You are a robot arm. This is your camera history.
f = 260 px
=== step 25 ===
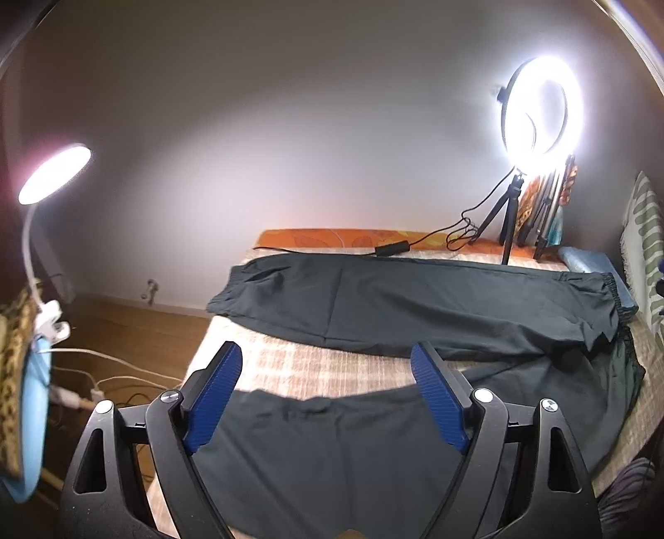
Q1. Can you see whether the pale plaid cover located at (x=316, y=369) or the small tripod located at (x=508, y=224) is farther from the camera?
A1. The small tripod

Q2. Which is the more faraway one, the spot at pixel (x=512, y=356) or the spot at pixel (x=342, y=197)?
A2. The spot at pixel (x=342, y=197)

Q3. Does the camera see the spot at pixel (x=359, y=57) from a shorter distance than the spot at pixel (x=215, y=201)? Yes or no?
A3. Yes

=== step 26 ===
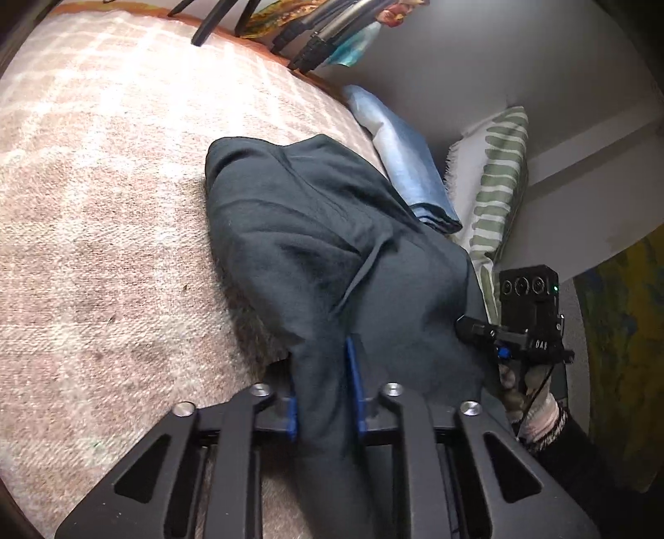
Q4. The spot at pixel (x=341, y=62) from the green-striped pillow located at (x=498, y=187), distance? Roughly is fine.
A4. 490 mm

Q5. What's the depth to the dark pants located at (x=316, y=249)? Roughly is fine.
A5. 116 mm

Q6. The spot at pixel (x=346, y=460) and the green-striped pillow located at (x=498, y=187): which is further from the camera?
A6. The green-striped pillow located at (x=498, y=187)

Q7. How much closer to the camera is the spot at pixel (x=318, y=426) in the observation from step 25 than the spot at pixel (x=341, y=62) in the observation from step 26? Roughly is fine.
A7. 46 mm

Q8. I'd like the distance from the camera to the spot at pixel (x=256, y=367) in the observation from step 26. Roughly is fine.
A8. 105 mm

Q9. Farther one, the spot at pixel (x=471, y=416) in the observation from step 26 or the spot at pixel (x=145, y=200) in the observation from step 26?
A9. The spot at pixel (x=145, y=200) in the observation from step 26

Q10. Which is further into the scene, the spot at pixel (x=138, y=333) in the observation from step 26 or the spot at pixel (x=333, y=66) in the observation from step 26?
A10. The spot at pixel (x=333, y=66) in the observation from step 26

